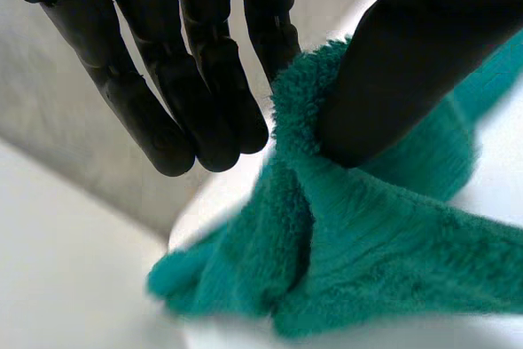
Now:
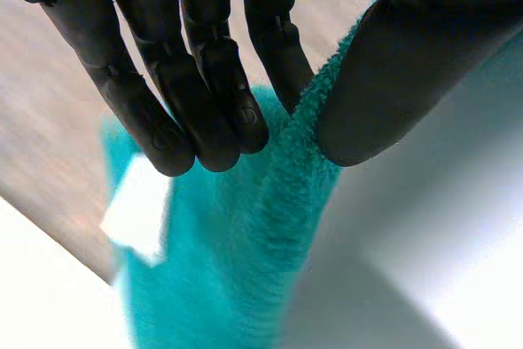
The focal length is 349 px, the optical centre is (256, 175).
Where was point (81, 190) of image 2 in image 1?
[109, 128]
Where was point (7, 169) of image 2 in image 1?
[11, 110]
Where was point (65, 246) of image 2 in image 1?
[101, 202]
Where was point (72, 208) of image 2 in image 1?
[101, 152]
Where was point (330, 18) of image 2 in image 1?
out of view
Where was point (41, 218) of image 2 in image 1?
[65, 170]
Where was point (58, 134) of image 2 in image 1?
[68, 56]
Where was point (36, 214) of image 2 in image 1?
[59, 166]
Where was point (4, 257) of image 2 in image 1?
[39, 213]
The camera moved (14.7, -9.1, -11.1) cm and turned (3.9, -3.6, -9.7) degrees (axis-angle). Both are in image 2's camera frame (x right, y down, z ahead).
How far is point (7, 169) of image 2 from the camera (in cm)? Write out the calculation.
In image 1: (11, 110)
Lens distortion: small
With the camera's turn undone = (11, 110) rotated by (-3.9, 3.6, 9.7) degrees = (57, 100)
Parallax in y = 100 - 169 = -69 px
Pixels from centre = 100 - 175 = -75 px
Depth = (focal length × move down - pixels from centre × move ahead) / parallax = (349 × (-9.1) - (-75) × (-11.1)) / (-69) = (-3175.9 - 832.5) / (-69) = -4008.4 / (-69) = 58.1 cm
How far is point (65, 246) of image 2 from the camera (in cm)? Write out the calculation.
In image 1: (101, 202)
Lens distortion: small
With the camera's turn undone = (101, 202) rotated by (-3.9, 3.6, 9.7) degrees = (122, 201)
Parallax in x = 122 - 65 = 57 px
Pixels from centre = 122 - 256 = -134 px
Depth = (focal length × move right - pixels from centre × move ahead) / parallax = (349 × 14.7 - (-134) × (-11.1)) / 57 = (5130.3 - 1487.4) / 57 = 3642.9 / 57 = 63.9 cm
